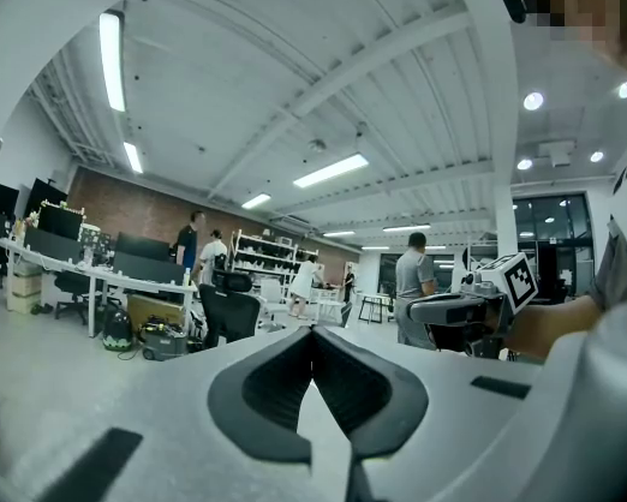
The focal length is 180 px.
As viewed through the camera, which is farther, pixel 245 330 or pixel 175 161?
pixel 175 161

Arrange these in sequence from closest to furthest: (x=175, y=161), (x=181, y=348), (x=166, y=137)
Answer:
(x=181, y=348), (x=166, y=137), (x=175, y=161)

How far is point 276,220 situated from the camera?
16.065 feet

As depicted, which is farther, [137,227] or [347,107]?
[137,227]

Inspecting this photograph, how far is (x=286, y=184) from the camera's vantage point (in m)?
3.575

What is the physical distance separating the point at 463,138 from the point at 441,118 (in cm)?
46.6

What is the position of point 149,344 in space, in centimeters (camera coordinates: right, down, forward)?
(-159.7, 96.3, 132.1)

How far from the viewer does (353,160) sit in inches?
72.69

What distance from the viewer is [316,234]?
16.424 ft

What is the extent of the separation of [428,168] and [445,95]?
1299 mm

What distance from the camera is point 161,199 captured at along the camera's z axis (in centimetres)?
362.0

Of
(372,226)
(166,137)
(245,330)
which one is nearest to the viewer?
(245,330)

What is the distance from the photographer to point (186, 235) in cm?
241.2

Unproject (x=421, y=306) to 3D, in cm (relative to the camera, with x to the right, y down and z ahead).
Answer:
(14.4, 7.7, 22.4)

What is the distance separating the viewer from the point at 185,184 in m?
3.925

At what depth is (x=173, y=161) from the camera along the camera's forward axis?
285.0 centimetres

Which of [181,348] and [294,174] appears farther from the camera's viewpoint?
[294,174]

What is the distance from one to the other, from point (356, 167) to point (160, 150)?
3494 mm

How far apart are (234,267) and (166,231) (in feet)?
6.594

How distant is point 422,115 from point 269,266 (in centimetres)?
457.4

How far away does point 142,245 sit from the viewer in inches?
60.71

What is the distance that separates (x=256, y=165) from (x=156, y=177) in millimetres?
2962

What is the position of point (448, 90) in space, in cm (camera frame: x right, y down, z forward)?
(126.1, -142.1, 107.7)
